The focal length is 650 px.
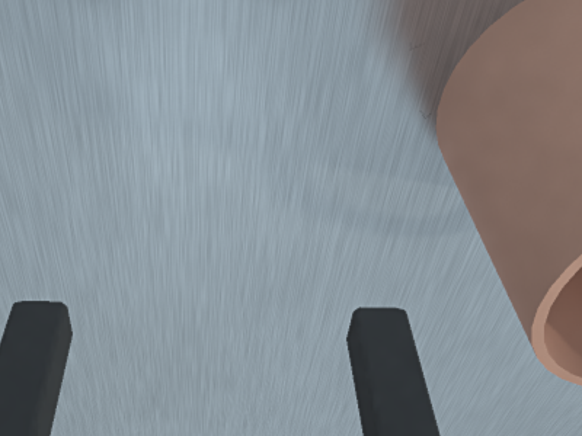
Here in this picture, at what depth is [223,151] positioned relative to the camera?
21.8 centimetres

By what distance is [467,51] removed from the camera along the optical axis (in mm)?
202

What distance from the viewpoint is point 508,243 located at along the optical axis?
175 mm

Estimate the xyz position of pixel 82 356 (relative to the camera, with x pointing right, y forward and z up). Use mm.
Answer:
(-96, 294, -64)

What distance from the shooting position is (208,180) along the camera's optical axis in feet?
0.742

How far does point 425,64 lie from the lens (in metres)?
0.204

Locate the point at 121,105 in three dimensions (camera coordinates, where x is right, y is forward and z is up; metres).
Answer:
(-0.053, 0.198, 0.035)

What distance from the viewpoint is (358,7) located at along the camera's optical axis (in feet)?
0.611

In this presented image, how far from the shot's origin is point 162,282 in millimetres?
263

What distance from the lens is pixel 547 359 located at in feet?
0.592

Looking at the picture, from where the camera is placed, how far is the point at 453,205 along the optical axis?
0.252 m
